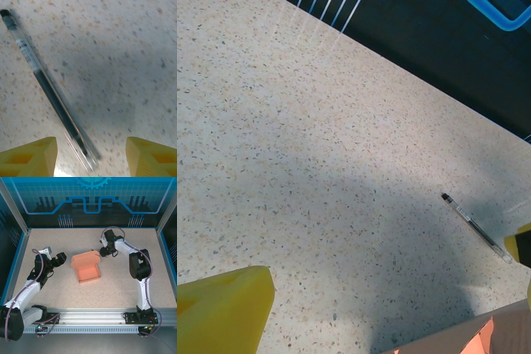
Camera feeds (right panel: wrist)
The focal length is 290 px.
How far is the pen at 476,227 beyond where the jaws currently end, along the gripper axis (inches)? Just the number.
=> 10.6
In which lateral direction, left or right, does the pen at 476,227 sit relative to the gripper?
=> right
